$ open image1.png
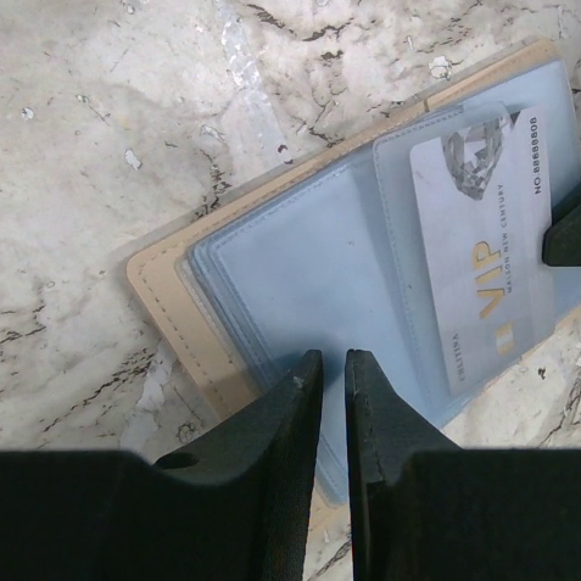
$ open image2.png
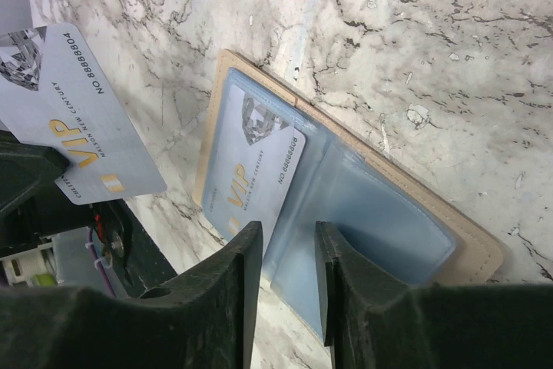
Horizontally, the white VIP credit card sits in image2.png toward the left.
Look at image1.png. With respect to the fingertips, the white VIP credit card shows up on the right side of the frame.
